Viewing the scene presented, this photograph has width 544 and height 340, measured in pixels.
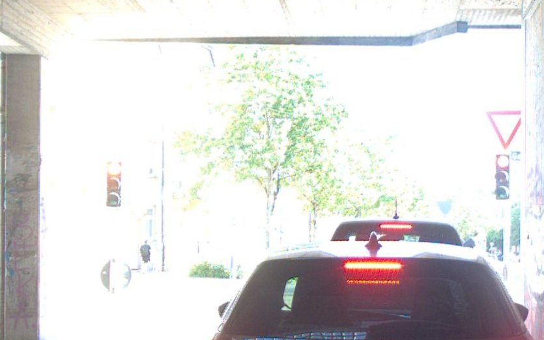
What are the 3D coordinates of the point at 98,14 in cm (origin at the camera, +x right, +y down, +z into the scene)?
(-248, -214, 1603)

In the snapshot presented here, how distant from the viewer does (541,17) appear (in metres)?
14.2

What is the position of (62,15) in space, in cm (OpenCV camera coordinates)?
(-302, -213, 1615)

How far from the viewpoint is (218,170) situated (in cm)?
5920

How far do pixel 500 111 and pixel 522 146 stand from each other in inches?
153

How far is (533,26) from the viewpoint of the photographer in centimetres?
1481

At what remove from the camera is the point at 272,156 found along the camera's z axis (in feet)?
177

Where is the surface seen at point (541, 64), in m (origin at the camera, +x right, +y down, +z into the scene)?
(3.65, -1.38, 14.07)

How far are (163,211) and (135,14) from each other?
46.2 meters

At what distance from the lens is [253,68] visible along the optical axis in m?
55.2

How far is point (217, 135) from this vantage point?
58.0m

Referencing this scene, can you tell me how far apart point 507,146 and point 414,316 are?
15486 mm

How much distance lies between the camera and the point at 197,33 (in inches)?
687

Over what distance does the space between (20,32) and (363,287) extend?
37.0 ft

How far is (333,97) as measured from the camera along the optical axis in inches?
2265

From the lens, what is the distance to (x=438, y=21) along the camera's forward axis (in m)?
16.4
